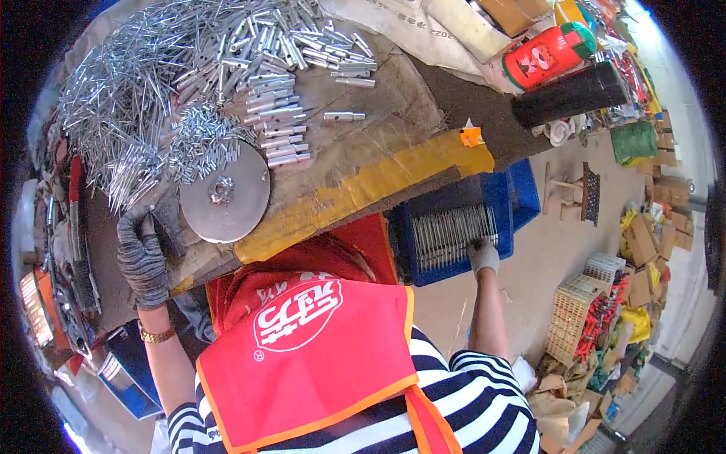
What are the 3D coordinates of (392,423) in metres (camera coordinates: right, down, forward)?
(0.018, 0.154, 0.146)

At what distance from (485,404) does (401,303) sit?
145 millimetres

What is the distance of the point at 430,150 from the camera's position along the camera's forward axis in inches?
11.15

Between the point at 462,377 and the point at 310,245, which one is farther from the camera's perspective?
the point at 310,245

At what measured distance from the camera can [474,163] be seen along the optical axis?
301 mm

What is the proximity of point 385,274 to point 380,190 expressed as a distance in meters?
0.18

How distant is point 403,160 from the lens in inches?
10.93

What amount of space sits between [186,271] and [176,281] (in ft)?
0.09

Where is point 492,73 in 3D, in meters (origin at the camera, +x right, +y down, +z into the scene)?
(0.210, -0.278, 0.286)

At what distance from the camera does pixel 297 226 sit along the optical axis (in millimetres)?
265

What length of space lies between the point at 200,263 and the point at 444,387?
0.31 meters

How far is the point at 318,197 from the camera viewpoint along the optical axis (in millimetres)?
265

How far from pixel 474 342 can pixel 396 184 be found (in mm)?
331

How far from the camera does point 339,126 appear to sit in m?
0.26

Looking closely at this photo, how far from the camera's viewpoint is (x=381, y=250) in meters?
0.42

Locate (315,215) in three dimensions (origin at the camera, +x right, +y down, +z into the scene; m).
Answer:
(-0.064, -0.024, 0.267)

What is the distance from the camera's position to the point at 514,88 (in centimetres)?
29.6

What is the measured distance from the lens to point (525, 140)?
0.32 meters

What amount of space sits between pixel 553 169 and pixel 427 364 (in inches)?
51.86
